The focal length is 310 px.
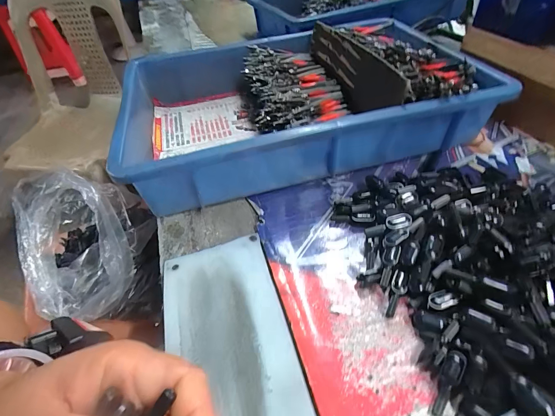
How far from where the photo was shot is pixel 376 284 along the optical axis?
0.259 metres

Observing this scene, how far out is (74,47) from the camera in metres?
1.043

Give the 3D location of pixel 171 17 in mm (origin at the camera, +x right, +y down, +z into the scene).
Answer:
(-347, -626, 1001)

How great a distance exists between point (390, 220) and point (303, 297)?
106mm

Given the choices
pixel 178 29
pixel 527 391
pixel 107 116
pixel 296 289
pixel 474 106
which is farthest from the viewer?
pixel 107 116

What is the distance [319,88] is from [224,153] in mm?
190

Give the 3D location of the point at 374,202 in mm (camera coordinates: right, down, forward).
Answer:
(99, -6, 310)

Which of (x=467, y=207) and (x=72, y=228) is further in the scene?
(x=72, y=228)

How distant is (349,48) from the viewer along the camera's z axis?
0.416m

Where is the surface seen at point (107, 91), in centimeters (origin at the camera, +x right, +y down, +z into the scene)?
(-63.2, -43.4, 113.4)

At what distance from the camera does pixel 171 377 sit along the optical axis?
13.3 centimetres

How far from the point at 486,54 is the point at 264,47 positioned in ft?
1.010

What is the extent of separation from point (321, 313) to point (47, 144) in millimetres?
1250

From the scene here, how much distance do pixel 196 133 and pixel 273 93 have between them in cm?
13.7

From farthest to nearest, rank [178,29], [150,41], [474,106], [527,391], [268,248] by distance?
[178,29] > [150,41] > [474,106] > [268,248] > [527,391]

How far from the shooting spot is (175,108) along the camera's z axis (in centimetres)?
50.2

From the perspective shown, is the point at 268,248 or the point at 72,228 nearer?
the point at 268,248

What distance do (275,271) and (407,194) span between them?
6.02 inches

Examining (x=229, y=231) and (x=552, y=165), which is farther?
(x=552, y=165)

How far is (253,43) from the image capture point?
48.7cm

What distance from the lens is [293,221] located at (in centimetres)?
31.8

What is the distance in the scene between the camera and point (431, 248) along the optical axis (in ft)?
0.826

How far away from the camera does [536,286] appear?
0.207 meters
